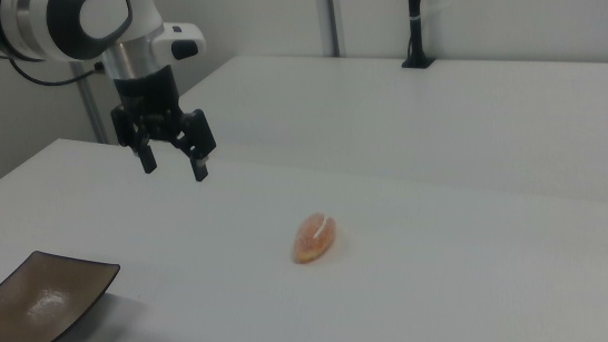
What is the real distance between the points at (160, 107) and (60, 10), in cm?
19.8
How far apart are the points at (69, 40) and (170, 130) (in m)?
0.212
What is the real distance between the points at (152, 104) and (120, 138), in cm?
11.9
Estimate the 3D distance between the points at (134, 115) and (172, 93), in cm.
5.6
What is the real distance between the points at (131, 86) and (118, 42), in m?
0.060
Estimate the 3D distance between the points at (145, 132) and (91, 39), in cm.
20.4
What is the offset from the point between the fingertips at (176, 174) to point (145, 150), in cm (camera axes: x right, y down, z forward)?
-4.5, -3.3, 0.2
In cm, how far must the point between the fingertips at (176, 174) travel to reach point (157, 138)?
6.7
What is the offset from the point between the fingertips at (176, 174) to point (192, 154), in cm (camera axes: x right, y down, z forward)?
3.0, -2.4, -6.1
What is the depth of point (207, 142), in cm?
89.7
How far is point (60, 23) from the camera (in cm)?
69.8
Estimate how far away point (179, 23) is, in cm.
86.5
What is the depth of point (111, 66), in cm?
82.2
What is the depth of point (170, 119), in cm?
87.8
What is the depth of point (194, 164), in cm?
90.9
